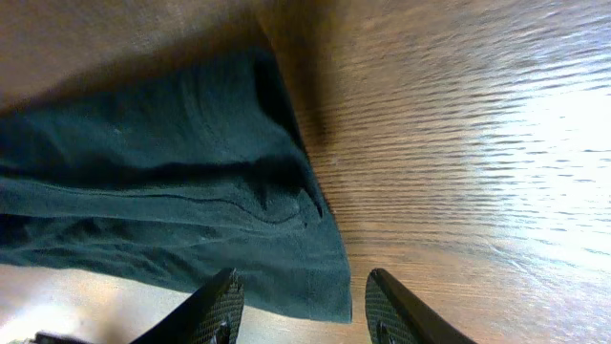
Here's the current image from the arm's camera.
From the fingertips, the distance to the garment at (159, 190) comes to 6 cm.
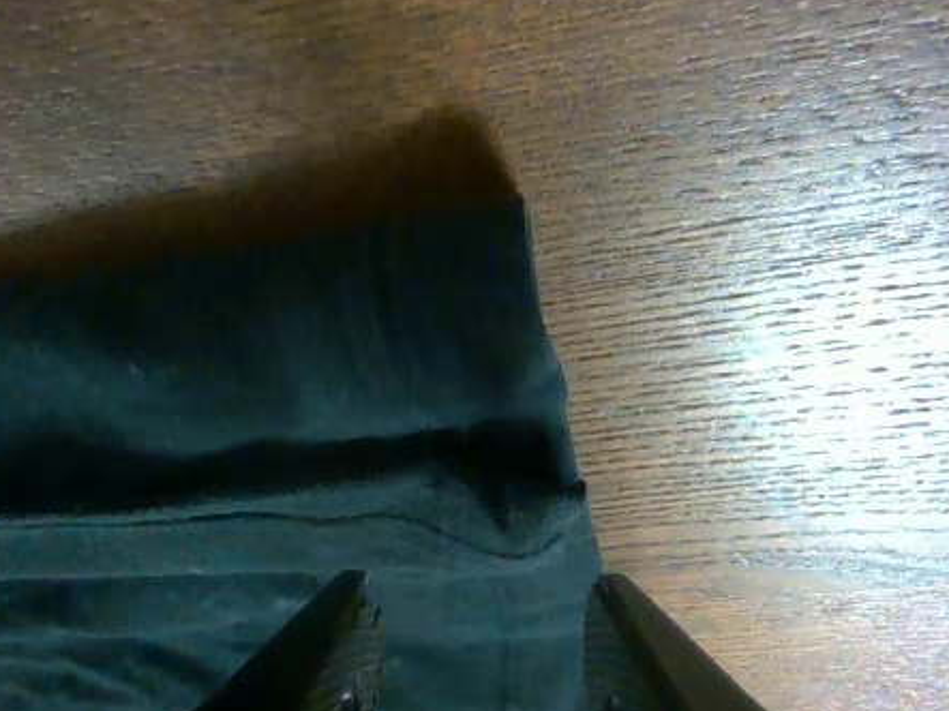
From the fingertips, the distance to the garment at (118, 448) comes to 6 cm.
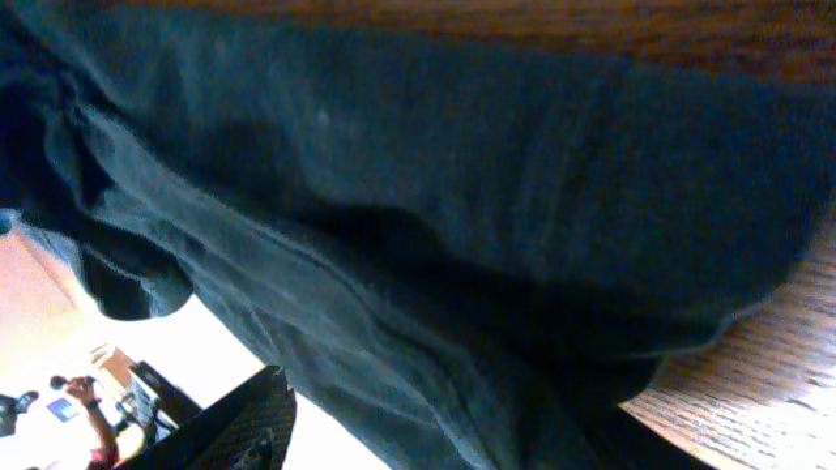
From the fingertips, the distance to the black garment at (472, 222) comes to 5 cm.
